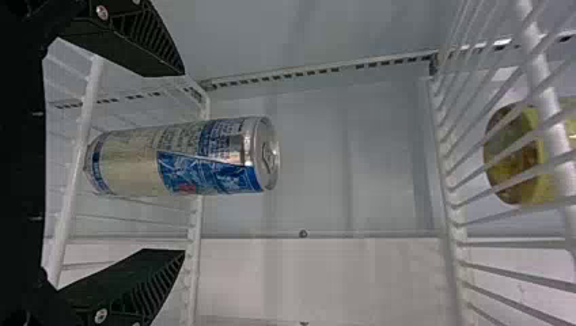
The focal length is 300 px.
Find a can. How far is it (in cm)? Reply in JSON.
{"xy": [212, 156], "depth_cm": 18.5}
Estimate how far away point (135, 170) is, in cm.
20.0
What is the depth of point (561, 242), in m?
0.126
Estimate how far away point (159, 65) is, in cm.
15.4
